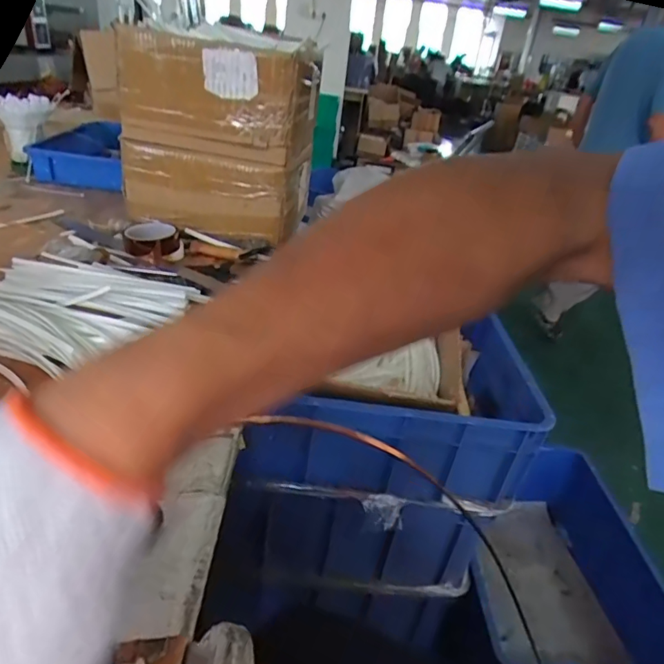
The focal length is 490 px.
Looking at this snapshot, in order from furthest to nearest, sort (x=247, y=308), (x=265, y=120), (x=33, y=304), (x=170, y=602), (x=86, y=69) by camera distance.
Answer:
(x=86, y=69)
(x=265, y=120)
(x=33, y=304)
(x=170, y=602)
(x=247, y=308)

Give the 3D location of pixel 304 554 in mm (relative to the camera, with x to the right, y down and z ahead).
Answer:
(-52, 425, 941)

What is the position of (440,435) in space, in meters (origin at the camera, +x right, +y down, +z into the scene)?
(0.167, 0.160, 0.761)

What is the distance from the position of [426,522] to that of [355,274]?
77.7 centimetres

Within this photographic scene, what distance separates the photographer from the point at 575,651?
45.78 inches

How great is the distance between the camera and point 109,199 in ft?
3.912

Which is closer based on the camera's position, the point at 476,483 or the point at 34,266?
the point at 34,266

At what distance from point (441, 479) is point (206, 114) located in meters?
0.789

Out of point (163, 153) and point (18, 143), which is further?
point (18, 143)

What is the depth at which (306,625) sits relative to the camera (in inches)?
21.11

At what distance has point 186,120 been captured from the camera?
947mm

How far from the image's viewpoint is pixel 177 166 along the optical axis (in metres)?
0.985

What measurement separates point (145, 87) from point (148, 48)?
0.220 ft

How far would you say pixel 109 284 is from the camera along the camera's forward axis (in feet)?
2.373

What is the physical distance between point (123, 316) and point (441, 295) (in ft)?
1.928

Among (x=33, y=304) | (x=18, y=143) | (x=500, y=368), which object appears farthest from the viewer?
(x=18, y=143)

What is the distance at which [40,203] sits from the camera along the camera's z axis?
1.093 meters

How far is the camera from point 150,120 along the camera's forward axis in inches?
37.30

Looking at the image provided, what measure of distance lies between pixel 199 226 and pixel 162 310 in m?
0.396

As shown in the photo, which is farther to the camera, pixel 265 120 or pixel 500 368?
pixel 500 368

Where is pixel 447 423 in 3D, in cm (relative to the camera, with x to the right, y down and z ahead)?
(17.4, 13.8, 74.3)

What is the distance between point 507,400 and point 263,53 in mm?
831

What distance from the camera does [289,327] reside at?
0.541 feet
